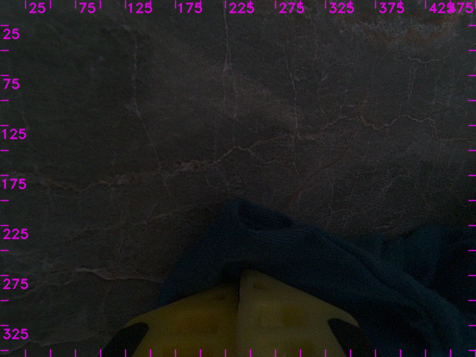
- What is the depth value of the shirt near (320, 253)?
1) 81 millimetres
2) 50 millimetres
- 1) 81 millimetres
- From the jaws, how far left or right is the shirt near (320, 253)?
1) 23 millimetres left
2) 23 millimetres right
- 2) 23 millimetres right
